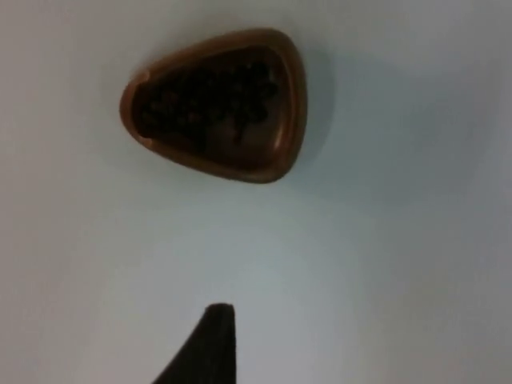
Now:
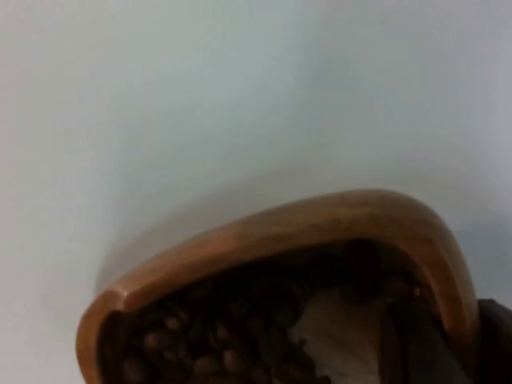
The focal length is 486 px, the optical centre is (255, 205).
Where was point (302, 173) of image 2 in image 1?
[241, 22]
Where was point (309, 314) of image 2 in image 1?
[241, 96]
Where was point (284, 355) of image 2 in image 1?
[228, 116]
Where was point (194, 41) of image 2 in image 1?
out of view
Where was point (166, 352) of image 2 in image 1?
[168, 111]
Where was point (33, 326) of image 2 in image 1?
[98, 103]
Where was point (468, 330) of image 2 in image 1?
on the gripper
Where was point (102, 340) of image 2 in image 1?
[137, 102]
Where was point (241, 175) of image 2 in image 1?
[209, 23]
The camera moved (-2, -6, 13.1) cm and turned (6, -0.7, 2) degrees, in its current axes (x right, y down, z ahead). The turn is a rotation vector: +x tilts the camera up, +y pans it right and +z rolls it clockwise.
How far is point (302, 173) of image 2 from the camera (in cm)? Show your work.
Match in image 1: (241, 22)
Lens distortion: small
Without the rotation = (241, 22) rotated by (-6, 0.7, -2) degrees = (242, 79)
Parallax in y = 79 - 173 = -94 px
Pixels from centre = 79 - 205 = -126 px
Depth = (focal length * move down - pixels from centre * move ahead) / parallax = (486 * (-6) - (-126) * 13.1) / (-94) = (-2916 - (-1650.6)) / (-94) = -1265.4 / (-94) = 13.5 cm
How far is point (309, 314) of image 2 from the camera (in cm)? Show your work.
Match in image 1: (241, 96)
Lens distortion: small
Without the rotation = (241, 96) rotated by (-6, 0.7, -2) degrees = (244, 149)
Parallax in y = 149 - 314 = -165 px
Pixels from centre = 149 - 205 = -56 px
Depth = (focal length * move down - pixels from centre * move ahead) / parallax = (486 * (-6) - (-56) * 13.1) / (-165) = (-2916 - (-733.6)) / (-165) = -2182.4 / (-165) = 13.2 cm
